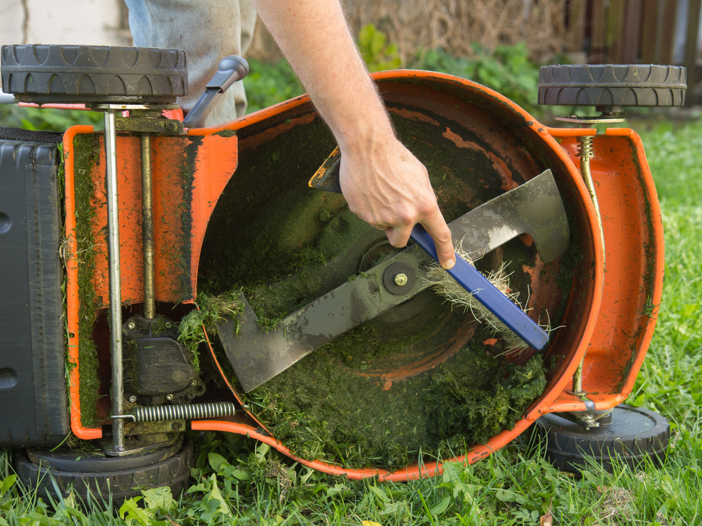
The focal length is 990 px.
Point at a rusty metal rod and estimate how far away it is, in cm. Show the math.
Position in the image: (115, 286)
Edges: (111, 108), (118, 451)
Apparent span = sqrt((118 - 111)^2 + (451 - 108)^2) = 343 px
Actual span: about 34.4 cm
Depth = focal length * actual span / apparent span = 990 * 34.4 / 343 = 99.3 cm
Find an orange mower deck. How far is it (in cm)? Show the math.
Position in the image: (467, 123)
Edges: (69, 208), (661, 255)
Apparent span = sqrt((661 - 69)^2 + (255 - 208)^2) = 594 px
Actual span: about 68.9 cm
Depth = focal length * actual span / apparent span = 990 * 68.9 / 594 = 114.8 cm
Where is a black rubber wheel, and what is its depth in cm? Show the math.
Position in the image: (104, 474)
Edges: (19, 475), (189, 472)
Apparent span = sqrt((189 - 19)^2 + (475 - 472)^2) = 170 px
Actual span: about 18.0 cm
Depth = focal length * actual span / apparent span = 990 * 18.0 / 170 = 104.8 cm
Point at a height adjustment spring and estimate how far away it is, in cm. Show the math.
Position in the image: (183, 411)
Edges: (130, 414), (235, 408)
Apparent span = sqrt((235 - 130)^2 + (414 - 408)^2) = 105 px
Actual span: about 11.3 cm
Depth = focal length * actual span / apparent span = 990 * 11.3 / 105 = 106.5 cm
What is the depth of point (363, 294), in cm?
111.4
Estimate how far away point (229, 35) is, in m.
1.324
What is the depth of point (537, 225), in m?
1.137
